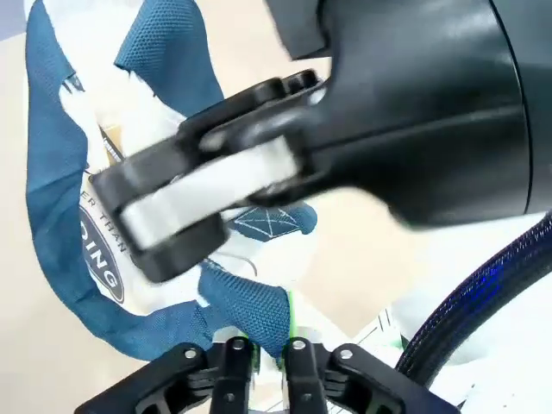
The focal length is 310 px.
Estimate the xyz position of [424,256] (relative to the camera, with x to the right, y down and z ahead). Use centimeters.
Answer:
(31.8, 7.4, 64.3)

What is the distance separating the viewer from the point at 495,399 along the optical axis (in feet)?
1.30

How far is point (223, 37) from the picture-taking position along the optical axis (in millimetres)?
438

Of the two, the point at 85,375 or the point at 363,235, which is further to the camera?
the point at 363,235

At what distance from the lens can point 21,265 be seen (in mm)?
284

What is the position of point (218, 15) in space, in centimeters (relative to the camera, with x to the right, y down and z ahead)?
(-10.6, -34.5, 43.2)

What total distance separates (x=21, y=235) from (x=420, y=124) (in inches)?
16.49

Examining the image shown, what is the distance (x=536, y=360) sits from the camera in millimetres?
394

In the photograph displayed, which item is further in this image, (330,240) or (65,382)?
(330,240)

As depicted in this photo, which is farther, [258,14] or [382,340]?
[382,340]

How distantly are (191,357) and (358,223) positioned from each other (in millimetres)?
480

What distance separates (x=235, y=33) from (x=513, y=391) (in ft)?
2.57

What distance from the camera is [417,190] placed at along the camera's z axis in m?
0.05

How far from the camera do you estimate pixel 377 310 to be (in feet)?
1.82

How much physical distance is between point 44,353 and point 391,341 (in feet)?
2.43

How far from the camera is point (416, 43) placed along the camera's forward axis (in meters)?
0.04

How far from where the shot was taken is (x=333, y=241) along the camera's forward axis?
510mm
